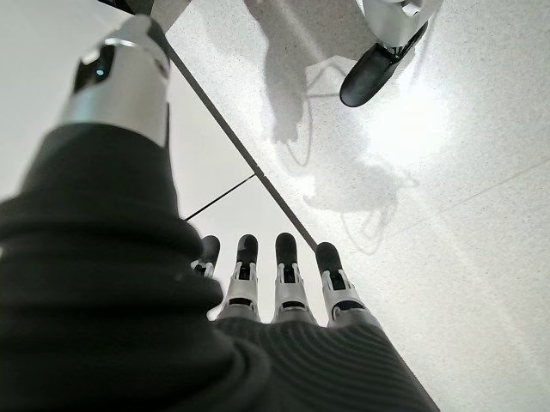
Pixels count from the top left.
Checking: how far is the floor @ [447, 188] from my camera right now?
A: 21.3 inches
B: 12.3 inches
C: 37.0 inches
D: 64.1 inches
A
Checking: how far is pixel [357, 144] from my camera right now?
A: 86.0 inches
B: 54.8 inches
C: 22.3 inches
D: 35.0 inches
C
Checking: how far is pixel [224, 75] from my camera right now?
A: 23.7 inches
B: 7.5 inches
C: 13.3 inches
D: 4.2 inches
A
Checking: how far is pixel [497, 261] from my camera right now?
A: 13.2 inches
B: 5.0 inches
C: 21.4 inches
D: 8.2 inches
C
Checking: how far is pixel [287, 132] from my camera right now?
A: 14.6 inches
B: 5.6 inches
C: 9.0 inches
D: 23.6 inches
D
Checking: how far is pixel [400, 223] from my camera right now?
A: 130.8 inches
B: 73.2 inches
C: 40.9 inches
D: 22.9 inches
D
